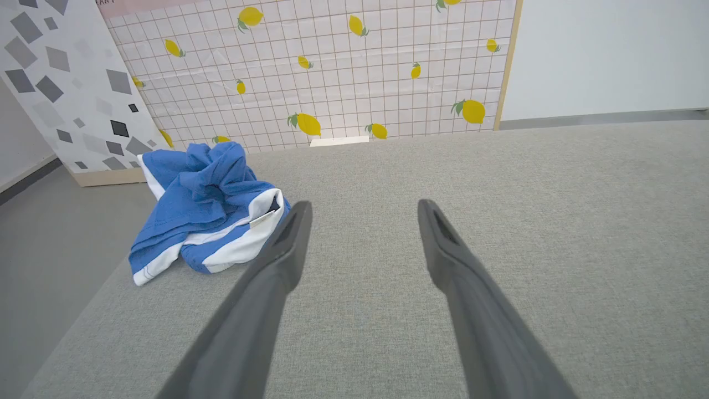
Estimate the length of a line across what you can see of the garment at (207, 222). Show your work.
Real span: about 14.6 cm
Edge pixels: (194, 143), (216, 272)
Span in pixels = sqrt((216 - 194)^2 + (272 - 143)^2) = 131 px
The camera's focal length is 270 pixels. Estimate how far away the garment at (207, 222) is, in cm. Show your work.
Depth = focal length * real span / span in pixels = 270 * 14.6 / 131 = 30.1 cm
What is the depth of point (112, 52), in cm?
84.9
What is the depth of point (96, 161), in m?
1.112
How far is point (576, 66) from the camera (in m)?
1.008
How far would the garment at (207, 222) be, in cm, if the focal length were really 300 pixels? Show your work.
Depth = focal length * real span / span in pixels = 300 * 14.6 / 131 = 33.4 cm
